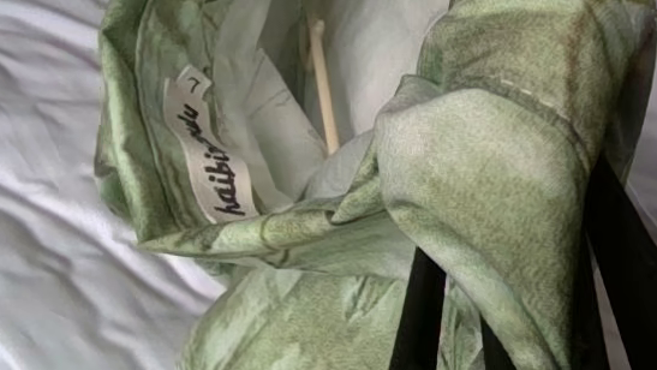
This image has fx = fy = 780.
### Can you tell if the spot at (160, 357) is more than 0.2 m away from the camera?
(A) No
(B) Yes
B

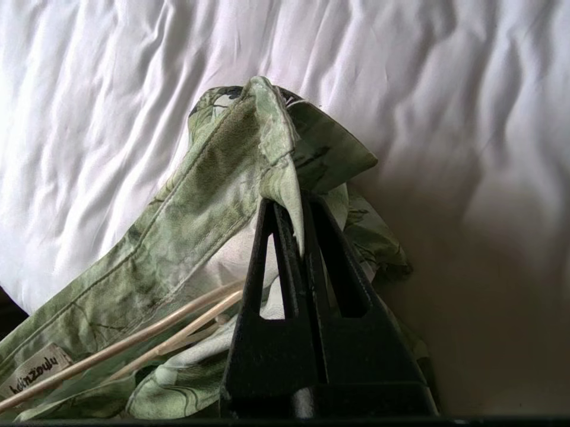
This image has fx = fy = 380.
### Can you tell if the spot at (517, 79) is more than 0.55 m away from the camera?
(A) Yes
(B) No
B

